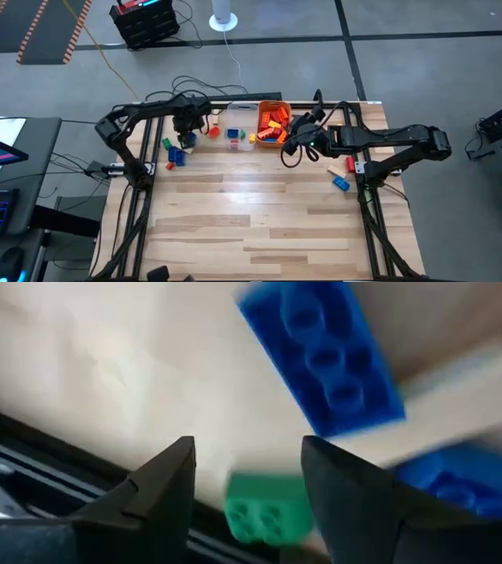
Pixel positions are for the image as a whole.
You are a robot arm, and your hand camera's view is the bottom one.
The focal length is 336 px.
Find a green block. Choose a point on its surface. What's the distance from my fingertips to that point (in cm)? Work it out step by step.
Where the fingertips would meet: pixel (248, 452), depth ≈ 11.0 cm
Green block: pixel (271, 508), depth ≈ 16.8 cm
Forward = object depth - fingertip depth = 16.8 - 11.0 = 5.8 cm
Right of the fingertips ≈ 1.7 cm
Down from the fingertips ≈ 3.8 cm
Total distance = sqrt(forward^2 + right^2 + down^2) = sqrt(5.8^2 + 1.7^2 + 3.8^2) = 7.1 cm
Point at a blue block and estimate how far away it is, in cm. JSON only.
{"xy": [322, 341], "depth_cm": 10.8}
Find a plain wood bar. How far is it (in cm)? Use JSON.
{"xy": [462, 402], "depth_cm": 11.6}
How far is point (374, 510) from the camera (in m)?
0.065
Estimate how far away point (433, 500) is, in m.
0.064
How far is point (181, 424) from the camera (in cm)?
17.8
